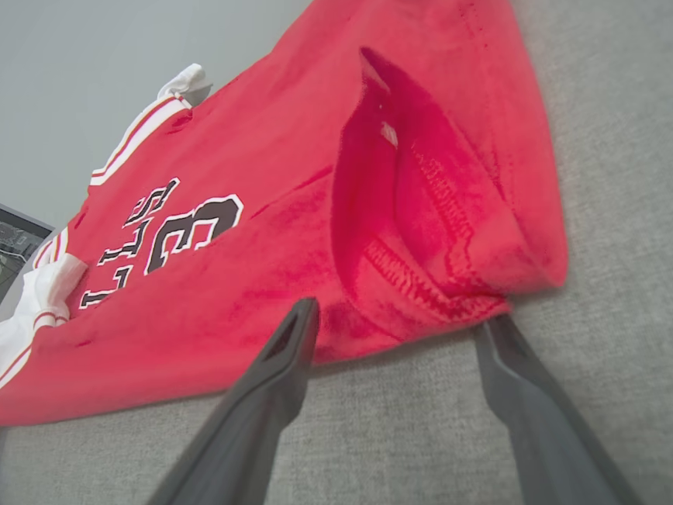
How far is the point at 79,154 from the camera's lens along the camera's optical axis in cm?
85.1

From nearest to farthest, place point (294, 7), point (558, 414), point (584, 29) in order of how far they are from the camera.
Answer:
point (558, 414), point (584, 29), point (294, 7)

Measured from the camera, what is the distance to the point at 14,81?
2.301ft

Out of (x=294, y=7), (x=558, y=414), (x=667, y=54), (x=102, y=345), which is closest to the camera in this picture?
(x=558, y=414)

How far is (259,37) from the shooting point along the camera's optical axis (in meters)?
0.598

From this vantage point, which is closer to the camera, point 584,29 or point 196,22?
point 584,29

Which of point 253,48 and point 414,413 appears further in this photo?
point 253,48

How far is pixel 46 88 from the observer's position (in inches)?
28.01

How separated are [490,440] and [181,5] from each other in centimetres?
67.6

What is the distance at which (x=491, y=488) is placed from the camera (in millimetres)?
80

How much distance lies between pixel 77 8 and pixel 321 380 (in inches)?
28.00

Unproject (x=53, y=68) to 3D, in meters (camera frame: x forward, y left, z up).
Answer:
(0.675, 0.465, 0.304)

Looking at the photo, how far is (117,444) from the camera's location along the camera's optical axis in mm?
183

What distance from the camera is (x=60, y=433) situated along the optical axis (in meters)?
0.227

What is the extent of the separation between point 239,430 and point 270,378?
12mm

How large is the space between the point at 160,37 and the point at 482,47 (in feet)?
2.094

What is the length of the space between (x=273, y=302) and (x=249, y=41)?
0.588 meters

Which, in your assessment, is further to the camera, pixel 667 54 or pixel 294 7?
pixel 294 7

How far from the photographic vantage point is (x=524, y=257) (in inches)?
3.22

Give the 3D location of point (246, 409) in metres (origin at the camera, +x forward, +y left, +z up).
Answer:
(0.074, 0.016, -0.029)

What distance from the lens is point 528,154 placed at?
0.101 meters

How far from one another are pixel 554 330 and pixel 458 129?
2.46 inches

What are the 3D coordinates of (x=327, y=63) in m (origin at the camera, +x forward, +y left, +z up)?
(0.177, 0.004, 0.087)
